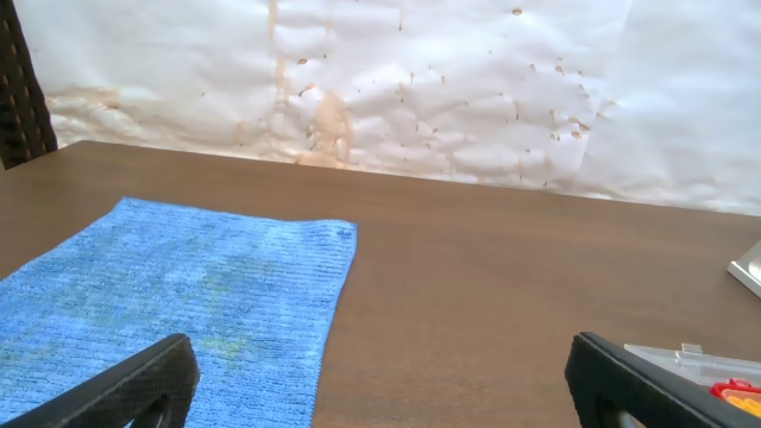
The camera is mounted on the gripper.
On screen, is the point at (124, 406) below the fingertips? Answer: Yes.
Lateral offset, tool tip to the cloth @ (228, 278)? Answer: Left 15.3cm.
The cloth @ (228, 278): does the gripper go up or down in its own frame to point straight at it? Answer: Down.
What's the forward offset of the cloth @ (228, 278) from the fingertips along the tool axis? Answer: Around 22.3cm.
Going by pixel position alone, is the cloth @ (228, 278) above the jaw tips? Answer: Yes.
